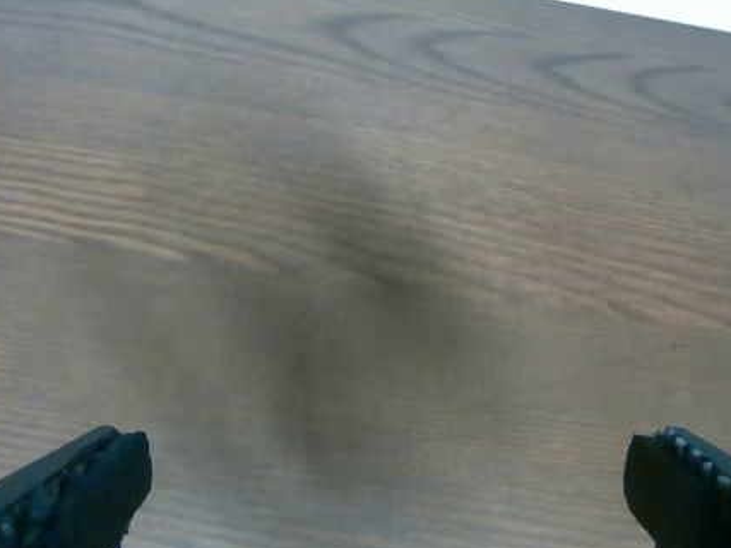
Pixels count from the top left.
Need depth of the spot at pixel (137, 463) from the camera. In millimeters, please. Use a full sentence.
The range from the camera to the spot at pixel (137, 463) is 105mm.
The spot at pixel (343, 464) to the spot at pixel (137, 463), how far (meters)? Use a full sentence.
The straight-line distance between the spot at pixel (343, 464) and the spot at pixel (137, 463) is 0.247m.
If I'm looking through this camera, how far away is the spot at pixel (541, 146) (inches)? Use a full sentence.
The distance between the lens and the spot at pixel (541, 146) is 18.3in.
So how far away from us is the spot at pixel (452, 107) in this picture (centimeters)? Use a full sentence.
The camera is separated from the spot at pixel (452, 107) by 47.5cm.
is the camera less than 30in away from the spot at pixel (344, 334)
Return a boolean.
True
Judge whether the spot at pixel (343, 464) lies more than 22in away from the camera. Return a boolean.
False
